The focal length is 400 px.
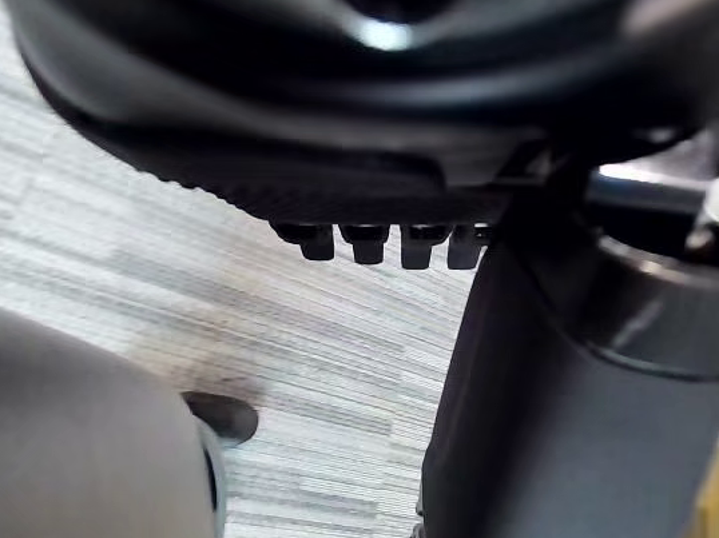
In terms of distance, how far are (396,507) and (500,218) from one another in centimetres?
65.0

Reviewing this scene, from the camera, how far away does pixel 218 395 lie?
0.532 metres

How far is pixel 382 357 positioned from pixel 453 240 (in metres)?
0.561

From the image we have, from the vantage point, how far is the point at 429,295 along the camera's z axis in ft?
2.334

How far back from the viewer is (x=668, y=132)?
1.73 inches

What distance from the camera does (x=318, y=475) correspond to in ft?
1.831

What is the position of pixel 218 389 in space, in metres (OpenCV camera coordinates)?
(-0.188, 0.163, 0.543)

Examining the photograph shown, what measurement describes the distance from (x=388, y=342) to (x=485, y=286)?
608 mm

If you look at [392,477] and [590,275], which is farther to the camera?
[392,477]

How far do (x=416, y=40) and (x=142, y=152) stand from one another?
4.0 cm

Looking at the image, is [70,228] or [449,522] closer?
[449,522]

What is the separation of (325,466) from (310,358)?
0.524ft

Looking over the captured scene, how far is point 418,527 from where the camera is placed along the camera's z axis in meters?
0.079

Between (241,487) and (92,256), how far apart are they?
0.348 meters

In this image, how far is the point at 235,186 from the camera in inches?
2.38

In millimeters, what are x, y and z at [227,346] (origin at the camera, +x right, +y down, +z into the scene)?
(-180, 109, 562)

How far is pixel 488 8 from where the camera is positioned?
0.038 m

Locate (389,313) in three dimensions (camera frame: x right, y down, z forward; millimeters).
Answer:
(51, 76, 670)

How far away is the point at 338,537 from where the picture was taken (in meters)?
0.544

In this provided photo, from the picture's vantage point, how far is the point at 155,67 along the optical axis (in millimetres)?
45

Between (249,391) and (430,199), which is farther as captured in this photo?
(249,391)
